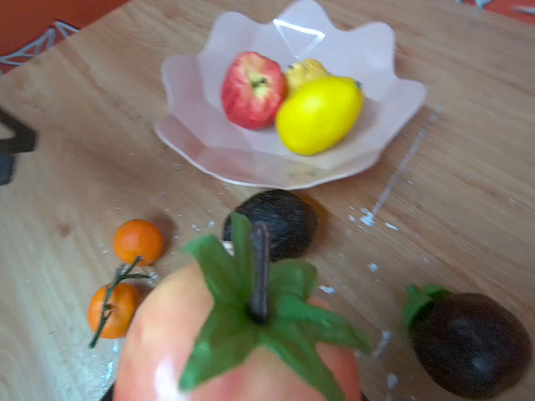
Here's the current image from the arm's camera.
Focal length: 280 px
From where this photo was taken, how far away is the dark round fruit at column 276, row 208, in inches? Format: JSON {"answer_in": 8.8}
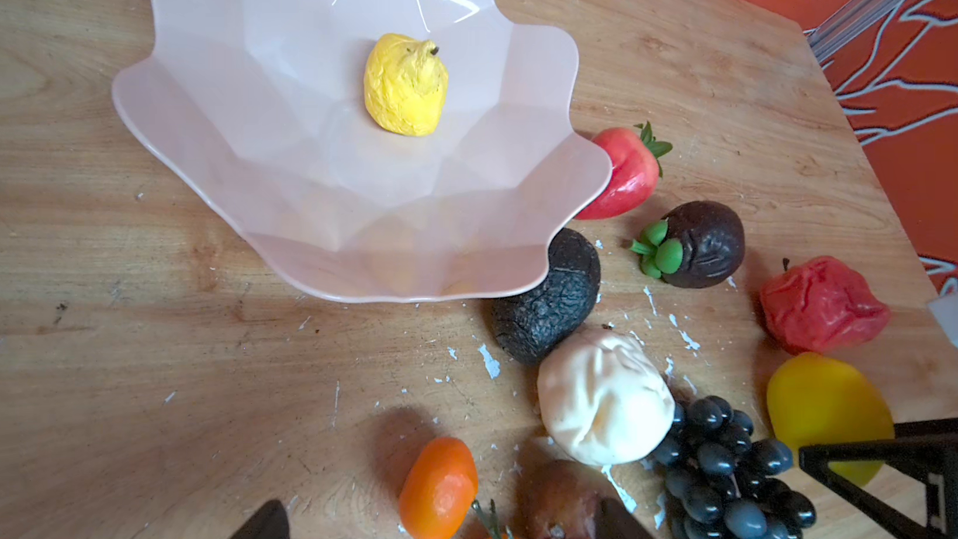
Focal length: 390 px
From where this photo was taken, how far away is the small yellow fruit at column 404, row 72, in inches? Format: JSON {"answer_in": 9.1}
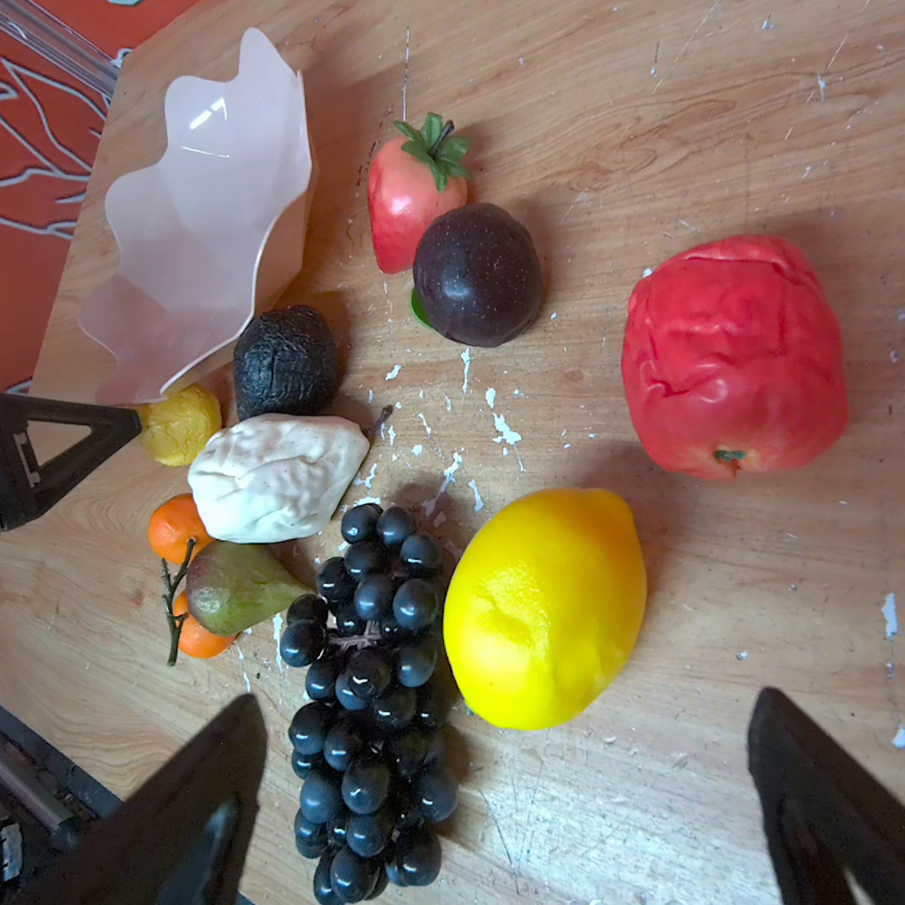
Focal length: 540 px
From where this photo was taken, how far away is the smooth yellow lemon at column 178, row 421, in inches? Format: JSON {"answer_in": 14.4}
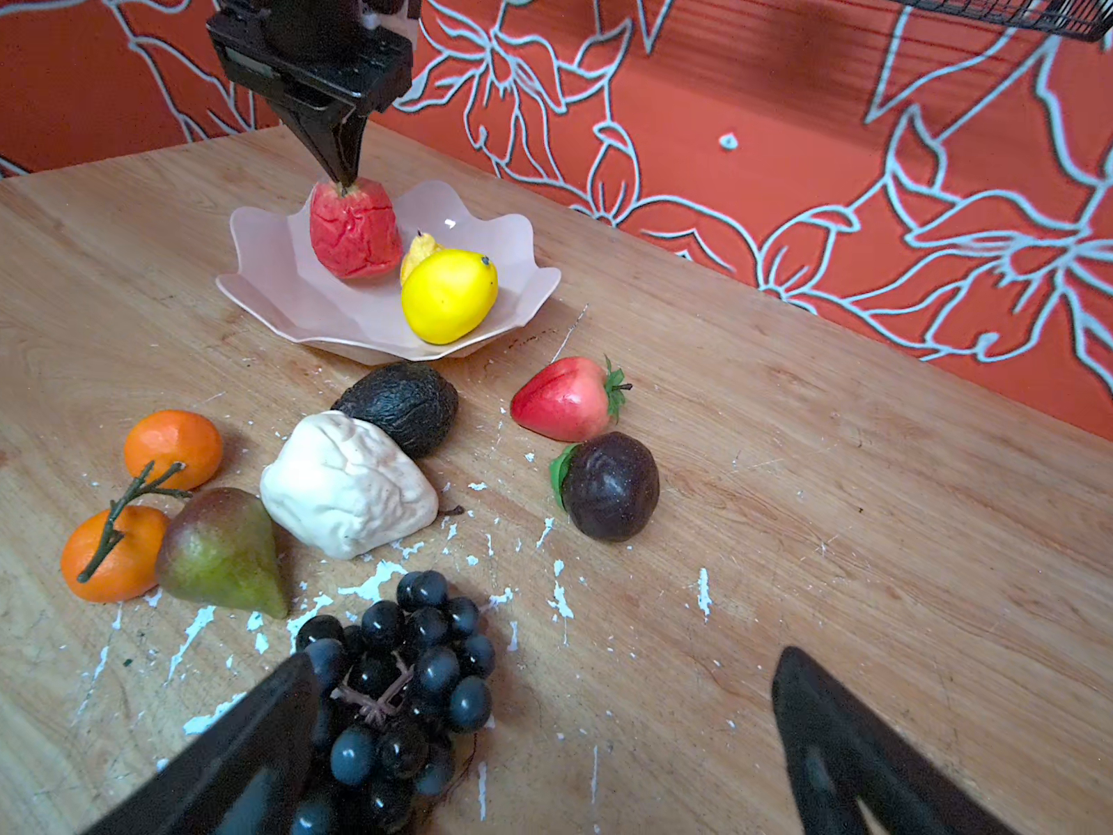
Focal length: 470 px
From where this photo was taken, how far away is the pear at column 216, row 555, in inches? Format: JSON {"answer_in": 8.3}
